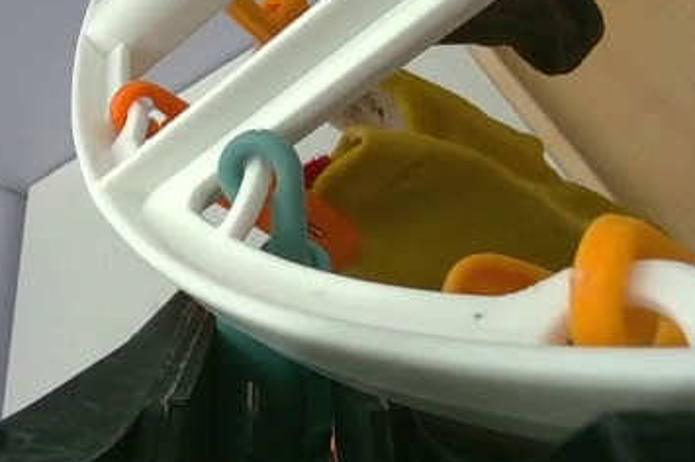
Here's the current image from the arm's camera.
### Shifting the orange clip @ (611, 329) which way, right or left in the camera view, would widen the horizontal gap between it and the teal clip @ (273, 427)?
right

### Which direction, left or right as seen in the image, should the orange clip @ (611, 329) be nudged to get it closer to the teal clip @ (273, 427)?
left

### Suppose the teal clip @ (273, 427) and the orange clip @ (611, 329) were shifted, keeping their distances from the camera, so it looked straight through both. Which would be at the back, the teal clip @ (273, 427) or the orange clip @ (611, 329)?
the teal clip

